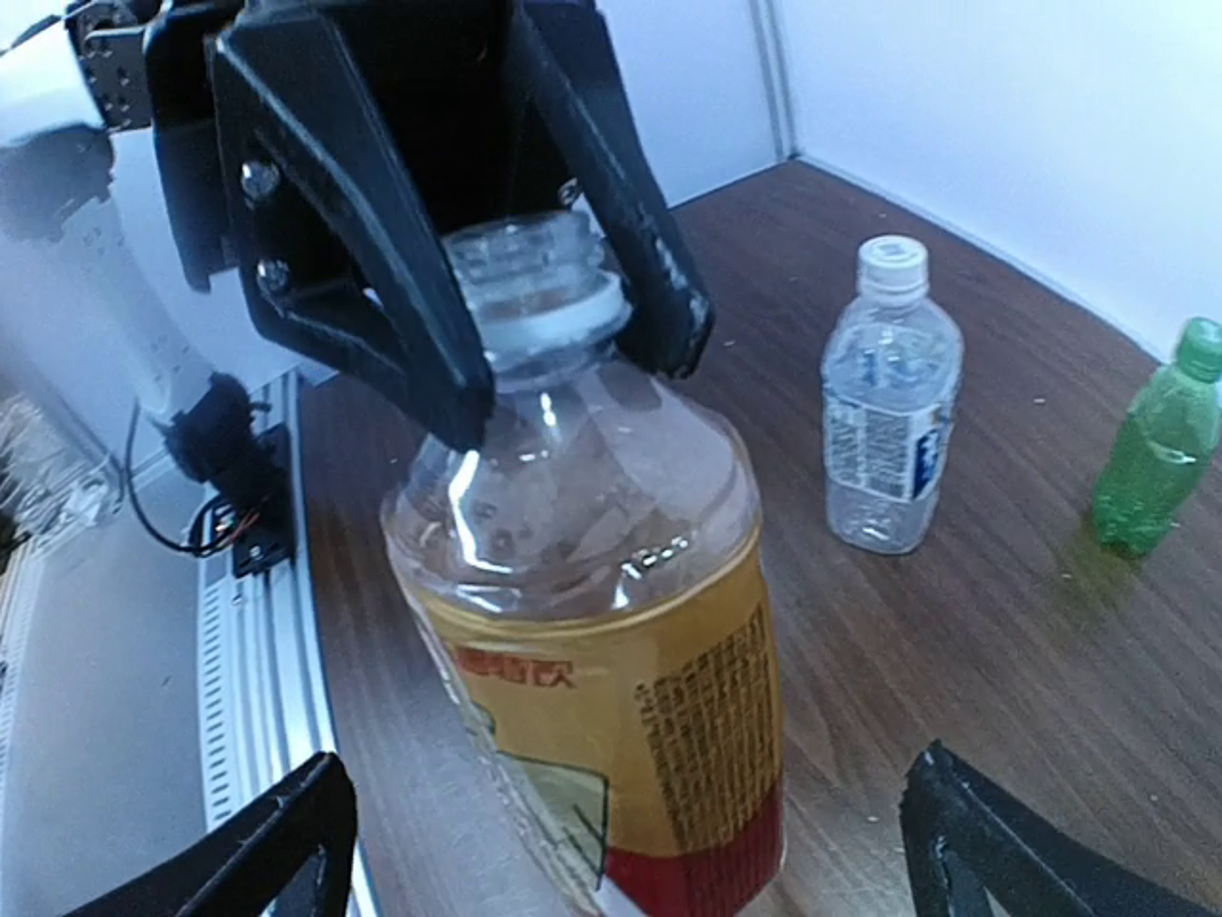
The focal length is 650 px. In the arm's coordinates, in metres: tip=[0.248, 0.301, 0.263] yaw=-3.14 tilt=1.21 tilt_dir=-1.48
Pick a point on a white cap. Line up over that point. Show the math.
White cap: pixel (892, 262)
Spot straight below the gripper: (634, 804)
Error right in the picture ~ 0.108 m
Error up in the picture ~ 0.213 m
Picture right, in the arm's axes = (cos(yaw), sin(yaw)) = (cos(-3.14), sin(-3.14)) = (-1.000, -0.002)
Picture up, in the arm's axes = (-sin(yaw), cos(yaw)) = (0.002, -1.000)
Move = error right * picture right + error up * picture up = 0.108 * (-1.000, -0.002) + 0.213 * (0.002, -1.000) = (-0.108, -0.213) m
Target = tip + move = (0.248, 0.301) + (-0.108, -0.213) = (0.140, 0.088) m
Length of the move = sqrt((-0.108)**2 + (-0.213)**2) = 0.239 m
Lined up before the move (within 0.02 m)? 0.239 >= 0.02, so no
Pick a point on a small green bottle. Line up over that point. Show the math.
Small green bottle: pixel (1169, 434)
Spot straight below the gripper: (634, 804)
Error right in the picture ~ 0.261 m
Error up in the picture ~ 0.162 m
Picture right, in the arm's axes = (cos(yaw), sin(yaw)) = (cos(-3.14), sin(-3.14)) = (-1.000, -0.002)
Picture up, in the arm's axes = (-sin(yaw), cos(yaw)) = (0.002, -1.000)
Move = error right * picture right + error up * picture up = 0.261 * (-1.000, -0.002) + 0.162 * (0.002, -1.000) = (-0.261, -0.163) m
Target = tip + move = (0.248, 0.301) + (-0.261, -0.163) = (-0.013, 0.138) m
Length of the move = sqrt((-0.261)**2 + (-0.163)**2) = 0.308 m
Lined up before the move (within 0.02 m)? 0.308 >= 0.02, so no
